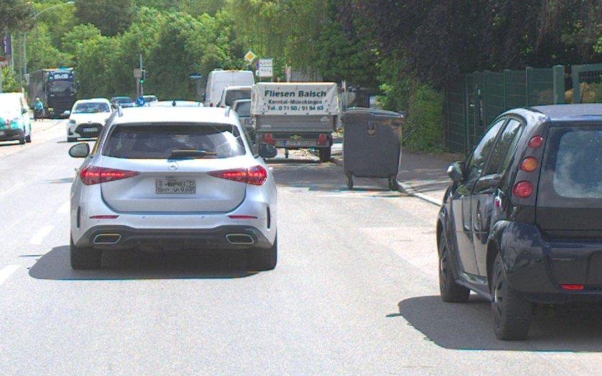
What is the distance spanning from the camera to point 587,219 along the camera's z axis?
1322cm

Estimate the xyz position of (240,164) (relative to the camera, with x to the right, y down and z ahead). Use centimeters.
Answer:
(-50, -19, 1770)

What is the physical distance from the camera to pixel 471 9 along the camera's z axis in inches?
1703

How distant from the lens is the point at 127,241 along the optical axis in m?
17.6

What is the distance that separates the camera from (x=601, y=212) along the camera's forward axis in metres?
13.1

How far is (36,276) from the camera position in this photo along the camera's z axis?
18426mm

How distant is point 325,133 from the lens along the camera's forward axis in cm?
4896

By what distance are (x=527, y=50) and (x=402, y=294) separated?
82.9 feet

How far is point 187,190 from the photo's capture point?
17816 millimetres

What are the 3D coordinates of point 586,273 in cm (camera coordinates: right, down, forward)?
(173, 51, 1325)

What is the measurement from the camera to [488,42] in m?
42.2

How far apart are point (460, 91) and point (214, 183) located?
27994 millimetres

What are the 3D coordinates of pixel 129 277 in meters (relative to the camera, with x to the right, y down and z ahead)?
(-1.45, 0.76, 18.23)

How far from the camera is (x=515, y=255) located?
13921 mm

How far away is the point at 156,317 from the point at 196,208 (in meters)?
2.77
